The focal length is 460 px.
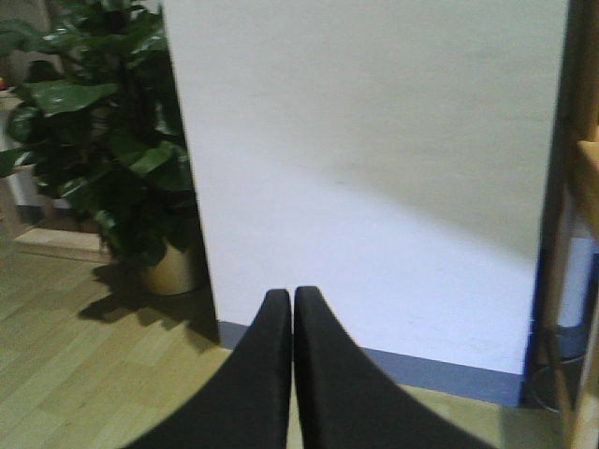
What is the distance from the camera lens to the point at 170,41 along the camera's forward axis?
3.434 ft

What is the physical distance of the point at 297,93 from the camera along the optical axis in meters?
1.003

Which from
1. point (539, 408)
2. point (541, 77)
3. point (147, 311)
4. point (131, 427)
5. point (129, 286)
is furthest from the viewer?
point (129, 286)

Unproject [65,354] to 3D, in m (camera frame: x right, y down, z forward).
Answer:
(-0.732, 0.491, 1.523)

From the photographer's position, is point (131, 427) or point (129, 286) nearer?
point (131, 427)

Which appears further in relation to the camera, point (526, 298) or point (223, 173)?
point (526, 298)

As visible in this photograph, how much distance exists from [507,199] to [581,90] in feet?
1.404

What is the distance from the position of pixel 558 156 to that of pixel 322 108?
76.4cm

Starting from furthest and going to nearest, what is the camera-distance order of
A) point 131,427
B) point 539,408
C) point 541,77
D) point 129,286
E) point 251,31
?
point 129,286, point 539,408, point 131,427, point 541,77, point 251,31

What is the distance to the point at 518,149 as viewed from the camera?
903mm

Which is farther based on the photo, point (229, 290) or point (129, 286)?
point (129, 286)

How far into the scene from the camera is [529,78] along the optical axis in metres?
1.067

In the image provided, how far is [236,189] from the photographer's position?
116.1 centimetres

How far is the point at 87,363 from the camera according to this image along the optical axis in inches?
57.73

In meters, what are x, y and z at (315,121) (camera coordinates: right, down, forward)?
(0.056, -0.183, 1.020)

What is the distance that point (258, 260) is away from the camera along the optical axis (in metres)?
1.236

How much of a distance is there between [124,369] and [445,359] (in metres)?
0.992

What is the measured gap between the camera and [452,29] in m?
1.086

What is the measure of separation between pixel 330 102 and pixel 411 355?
0.684 metres

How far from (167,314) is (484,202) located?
1.168 meters

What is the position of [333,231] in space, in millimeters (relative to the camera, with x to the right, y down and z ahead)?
(105, 67, 1120)

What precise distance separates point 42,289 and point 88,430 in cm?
85.4

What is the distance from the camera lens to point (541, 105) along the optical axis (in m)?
1.082
